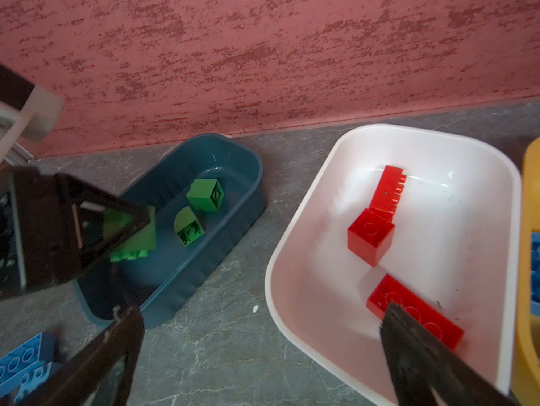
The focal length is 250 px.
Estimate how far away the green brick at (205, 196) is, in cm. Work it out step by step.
Real span ≈ 4.3 cm
Opposite edges: (205, 179), (205, 210)
Span in the image = 210 − 179 = 31 px
Distance from the camera = focal length × real span / span in the image = 250 × 4.3 / 31 = 34.7 cm
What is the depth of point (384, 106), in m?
0.41
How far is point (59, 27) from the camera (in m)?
0.39
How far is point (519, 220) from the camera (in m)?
0.19
